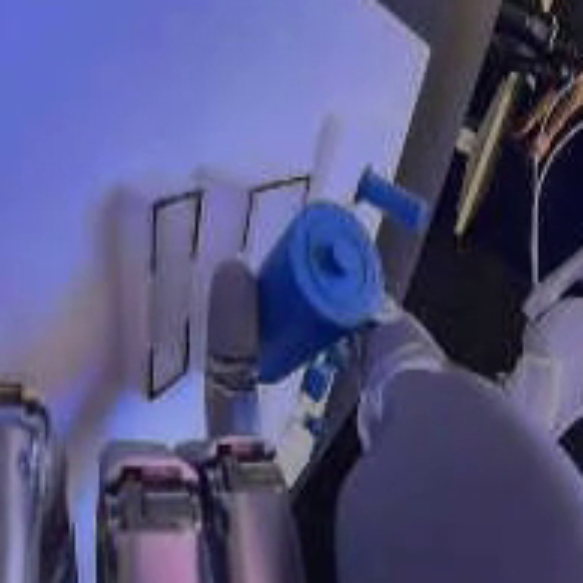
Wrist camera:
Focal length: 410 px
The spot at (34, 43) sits 7 cm from the camera.
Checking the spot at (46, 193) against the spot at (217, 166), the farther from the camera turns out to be the spot at (217, 166).
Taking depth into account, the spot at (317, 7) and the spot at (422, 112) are 23 cm apart.
